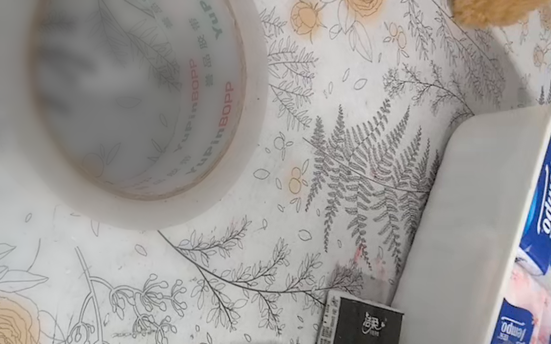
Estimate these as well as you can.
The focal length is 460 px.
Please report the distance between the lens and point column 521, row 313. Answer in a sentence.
Point column 521, row 313 appears at a camera distance of 11.5 in.
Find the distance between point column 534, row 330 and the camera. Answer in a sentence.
Measured from the camera, point column 534, row 330 is 11.8 in away.
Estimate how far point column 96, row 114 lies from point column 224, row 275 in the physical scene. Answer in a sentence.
The direct distance between point column 224, row 275 and point column 96, row 114 works out to 3.8 in.
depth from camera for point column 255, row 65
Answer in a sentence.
In camera coordinates, point column 255, row 65 has a depth of 6.8 in.
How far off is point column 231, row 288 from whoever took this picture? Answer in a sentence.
In camera coordinates, point column 231, row 288 has a depth of 8.9 in.
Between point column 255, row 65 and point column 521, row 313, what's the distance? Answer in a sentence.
A straight line from point column 255, row 65 to point column 521, row 313 would be 8.5 in long.
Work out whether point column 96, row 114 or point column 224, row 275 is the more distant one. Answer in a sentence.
Of point column 96, row 114 and point column 224, row 275, the camera is farther from point column 224, row 275.
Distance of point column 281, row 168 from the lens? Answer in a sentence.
The scene depth at point column 281, row 168 is 9.8 in.
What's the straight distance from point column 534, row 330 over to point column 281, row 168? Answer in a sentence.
The distance from point column 534, row 330 to point column 281, row 168 is 6.8 in.
